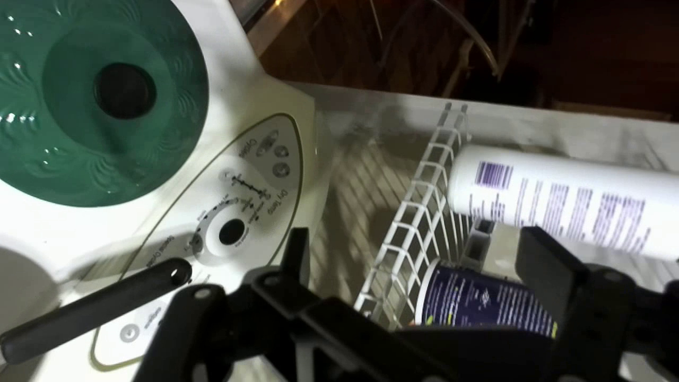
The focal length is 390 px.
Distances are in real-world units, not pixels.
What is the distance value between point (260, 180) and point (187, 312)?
0.39 metres

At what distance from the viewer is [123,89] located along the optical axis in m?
0.38

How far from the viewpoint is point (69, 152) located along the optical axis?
354mm

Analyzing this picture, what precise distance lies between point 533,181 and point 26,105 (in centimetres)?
44.2

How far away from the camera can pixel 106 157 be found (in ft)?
1.25

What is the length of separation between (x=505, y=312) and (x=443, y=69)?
127.95 inches

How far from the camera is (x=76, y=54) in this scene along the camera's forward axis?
339 mm

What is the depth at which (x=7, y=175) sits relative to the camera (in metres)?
0.33

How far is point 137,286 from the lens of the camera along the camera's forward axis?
0.33 m

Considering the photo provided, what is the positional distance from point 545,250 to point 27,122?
38.7 cm

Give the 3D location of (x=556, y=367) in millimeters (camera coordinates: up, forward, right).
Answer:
(-33, 73, 40)

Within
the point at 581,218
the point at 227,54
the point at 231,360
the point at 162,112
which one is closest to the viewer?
the point at 231,360

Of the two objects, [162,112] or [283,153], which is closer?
[162,112]

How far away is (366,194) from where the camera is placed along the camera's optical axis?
31.27 inches

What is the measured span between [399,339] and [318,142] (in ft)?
1.50

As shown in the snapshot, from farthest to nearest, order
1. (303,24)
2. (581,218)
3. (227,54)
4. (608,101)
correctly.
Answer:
(608,101), (303,24), (227,54), (581,218)

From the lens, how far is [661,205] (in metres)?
0.32

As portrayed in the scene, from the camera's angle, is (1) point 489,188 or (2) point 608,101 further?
(2) point 608,101

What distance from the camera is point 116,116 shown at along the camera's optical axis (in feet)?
1.24

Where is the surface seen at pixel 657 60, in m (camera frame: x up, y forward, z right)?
(0.945, 2.764, 2.238)

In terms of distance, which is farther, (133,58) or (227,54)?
(227,54)

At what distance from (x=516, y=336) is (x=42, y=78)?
1.280 feet

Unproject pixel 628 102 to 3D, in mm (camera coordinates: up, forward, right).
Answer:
(653, 2789, 2050)
